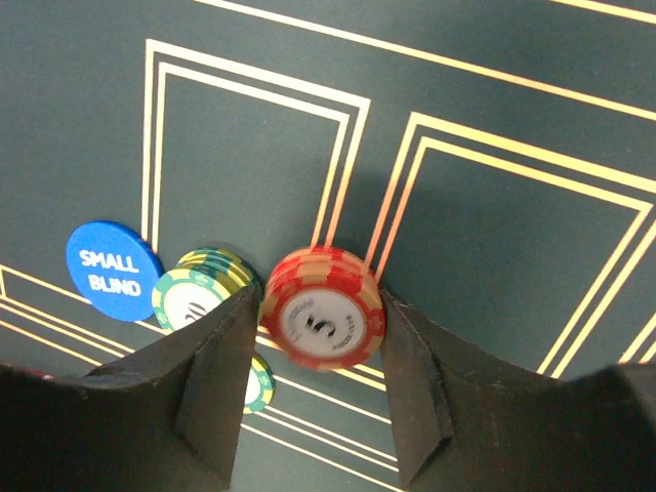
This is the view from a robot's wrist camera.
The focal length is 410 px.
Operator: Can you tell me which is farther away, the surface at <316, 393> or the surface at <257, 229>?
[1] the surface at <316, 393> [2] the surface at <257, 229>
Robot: 1
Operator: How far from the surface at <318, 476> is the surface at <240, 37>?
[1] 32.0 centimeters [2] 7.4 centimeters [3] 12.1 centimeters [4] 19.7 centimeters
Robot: 4
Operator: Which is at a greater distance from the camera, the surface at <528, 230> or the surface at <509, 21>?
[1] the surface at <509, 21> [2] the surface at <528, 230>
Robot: 2
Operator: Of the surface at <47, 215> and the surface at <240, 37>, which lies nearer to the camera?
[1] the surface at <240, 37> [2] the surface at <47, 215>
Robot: 1
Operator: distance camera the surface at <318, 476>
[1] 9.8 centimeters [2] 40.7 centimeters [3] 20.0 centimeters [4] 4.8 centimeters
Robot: 3
